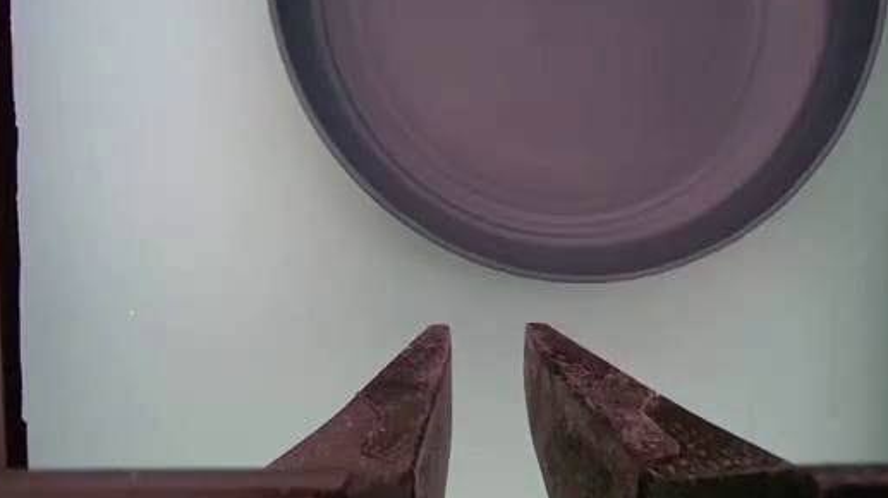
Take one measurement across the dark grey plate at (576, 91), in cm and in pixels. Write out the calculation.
Physical span ≈ 18.2 cm
Edges: (308, 108), (851, 108)
Span in pixels = 851 − 308 = 543 px
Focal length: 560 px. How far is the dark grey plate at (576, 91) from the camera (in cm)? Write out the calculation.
Distance from the camera = focal length × physical span / span in pixels = 560 × 18.2 / 543 = 18.8 cm
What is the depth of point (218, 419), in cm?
19.1
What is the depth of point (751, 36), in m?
0.193
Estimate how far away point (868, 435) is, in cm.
22.0
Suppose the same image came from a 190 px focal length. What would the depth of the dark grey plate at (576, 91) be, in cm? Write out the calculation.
Distance from the camera = focal length × physical span / span in pixels = 190 × 18.2 / 543 = 6.4 cm
